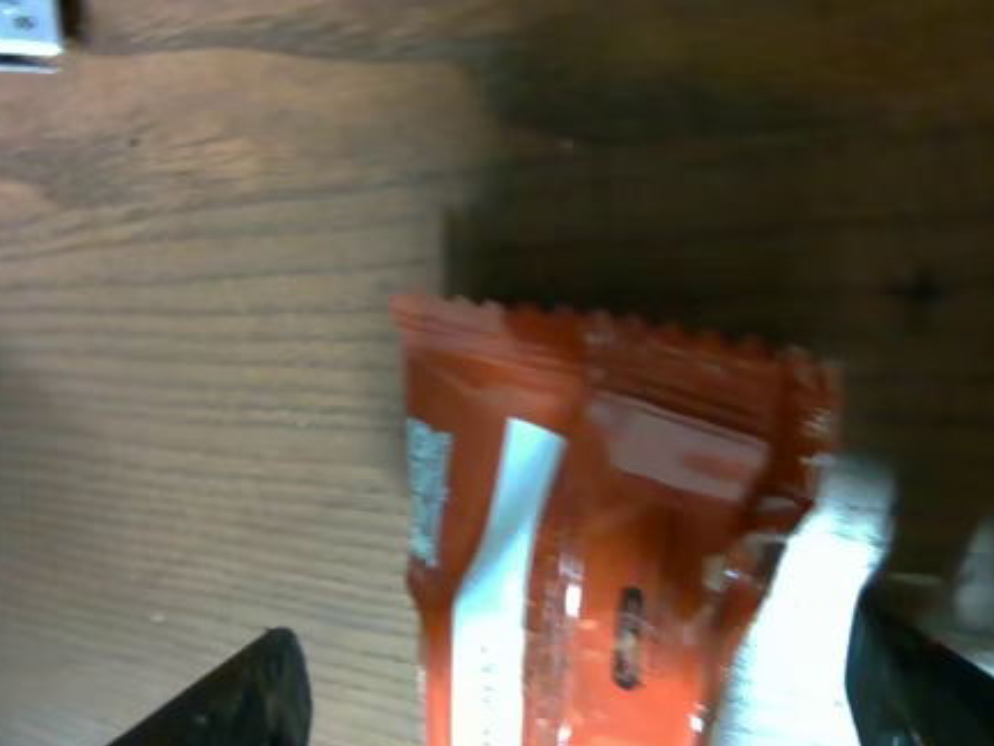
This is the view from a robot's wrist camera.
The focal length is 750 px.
Question: Quick one: in the hand's frame, is the packet at (622,440) up or down from the tool line, and how far (millimetres)? Number only. Use signs: + is down.
Answer: -37

Question: How far away does the packet at (622,440) sit from the point where this was shot (millimetres)? Number only.
Answer: 75

Question: Please report the left/right offset of the packet at (622,440) from the gripper. Measure in millimetres. Number only. Positive means left.
Answer: -6

